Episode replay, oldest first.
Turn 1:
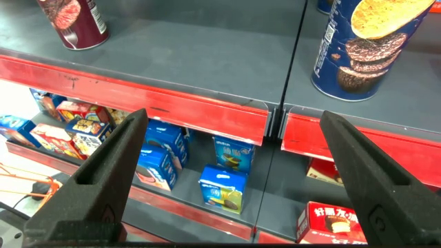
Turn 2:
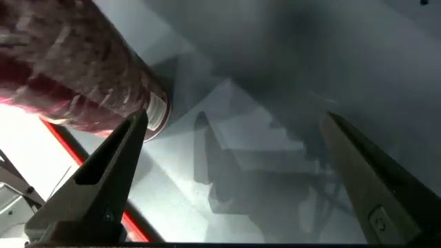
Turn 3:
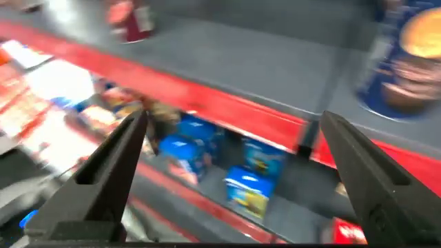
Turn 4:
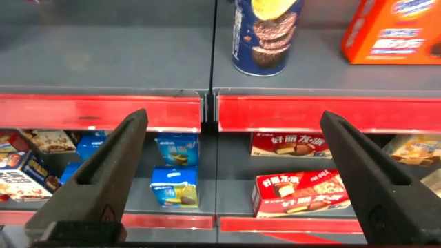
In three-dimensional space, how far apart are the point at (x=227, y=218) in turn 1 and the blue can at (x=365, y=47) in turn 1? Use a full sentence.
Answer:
Taking depth into account, the point at (x=227, y=218) in turn 1 and the blue can at (x=365, y=47) in turn 1 are 468mm apart.
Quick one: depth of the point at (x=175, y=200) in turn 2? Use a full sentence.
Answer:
The z-distance from the camera to the point at (x=175, y=200) in turn 2 is 196mm.
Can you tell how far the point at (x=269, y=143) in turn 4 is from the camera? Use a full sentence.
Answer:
The distance from the camera to the point at (x=269, y=143) in turn 4 is 610mm.
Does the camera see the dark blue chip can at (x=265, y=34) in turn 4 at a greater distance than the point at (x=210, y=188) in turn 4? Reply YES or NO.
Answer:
NO
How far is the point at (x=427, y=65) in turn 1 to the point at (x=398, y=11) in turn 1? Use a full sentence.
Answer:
The distance from the point at (x=427, y=65) in turn 1 to the point at (x=398, y=11) in turn 1 is 146mm.
